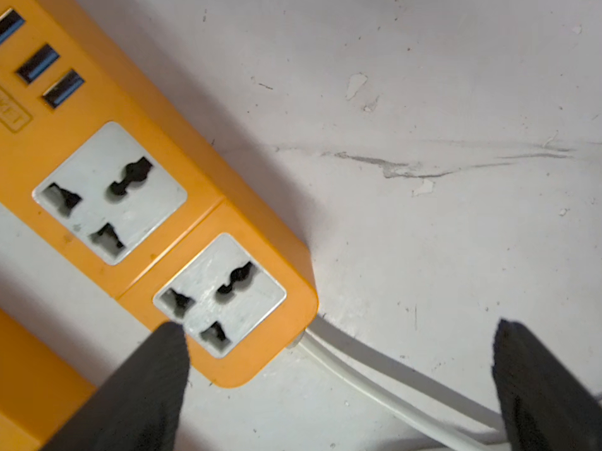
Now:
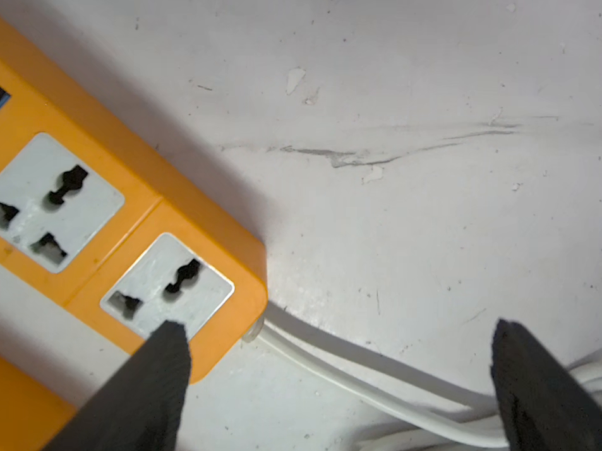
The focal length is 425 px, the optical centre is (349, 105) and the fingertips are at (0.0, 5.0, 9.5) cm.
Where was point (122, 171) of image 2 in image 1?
[188, 168]
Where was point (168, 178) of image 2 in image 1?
[226, 177]
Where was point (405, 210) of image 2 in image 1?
[451, 227]
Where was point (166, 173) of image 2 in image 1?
[224, 171]
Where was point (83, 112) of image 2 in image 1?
[151, 103]
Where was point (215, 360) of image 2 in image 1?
[260, 364]
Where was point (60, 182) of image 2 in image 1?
[125, 173]
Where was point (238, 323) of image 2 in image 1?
[287, 329]
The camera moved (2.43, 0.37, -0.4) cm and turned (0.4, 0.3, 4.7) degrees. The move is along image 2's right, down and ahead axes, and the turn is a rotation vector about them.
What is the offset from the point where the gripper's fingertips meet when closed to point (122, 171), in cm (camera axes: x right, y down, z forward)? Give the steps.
Match in image 1: (188, 168)
Lens distortion: small
Corrected for the turn = (188, 168) rotated by (-0.4, -0.3, -4.7) degrees = (191, 184)
Disparity in x = 191 − 122 = 69 px
Pixels from centre = 191 − 349 = -158 px
Depth = (focal length × move right − pixels from centre × move ahead) ÷ disparity = (425 × 2.43 − (-158) × (-0.4)) ÷ 69 = (1032.75 − 63.2) ÷ 69 = 969.55 ÷ 69 = 14.1 cm
Right of the camera ≈ -7.6 cm
Down from the camera ≈ 2.0 cm
Offset = (right, down, depth) − fingertips = (-7.6, 2.0, 14.1) − (0.0, 5.0, 9.5) = (-7.6, -3.0, 4.6) cm
Between the fingers? no
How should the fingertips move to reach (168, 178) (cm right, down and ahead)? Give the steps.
Match in image 1: (226, 177)
Lens distortion: small
Corrected for the turn = (226, 177) rotated by (-0.4, -0.3, -4.7) degrees = (230, 190)
Disparity in x = 230 − 168 = 62 px
Pixels from centre = 230 − 349 = -119 px
Depth = (focal length × move right − pixels from centre × move ahead) ÷ disparity = (425 × 2.43 − (-119) × (-0.4)) ÷ 62 = (1032.75 − 47.6) ÷ 62 = 985.15 ÷ 62 = 15.9 cm
Right of the camera ≈ -6.7 cm
Down from the camera ≈ 2.5 cm
Offset = (right, down, depth) − fingertips = (-6.7, 2.5, 15.9) − (0.0, 5.0, 9.5) = (-6.7, -2.5, 6.4) cm
Between the fingers? no
